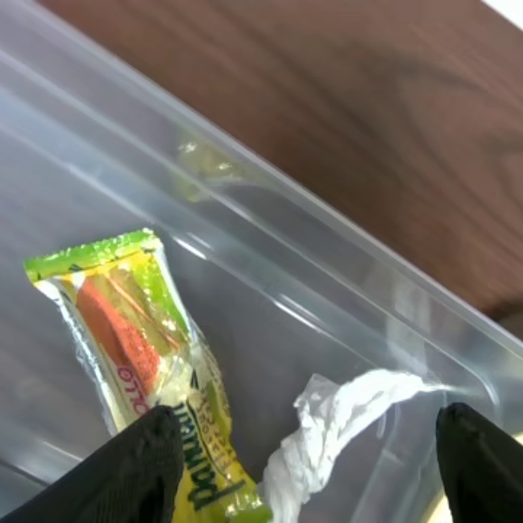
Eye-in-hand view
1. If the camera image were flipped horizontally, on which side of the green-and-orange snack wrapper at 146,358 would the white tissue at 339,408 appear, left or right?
left
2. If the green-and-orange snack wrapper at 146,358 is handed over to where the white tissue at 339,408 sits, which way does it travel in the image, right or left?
right
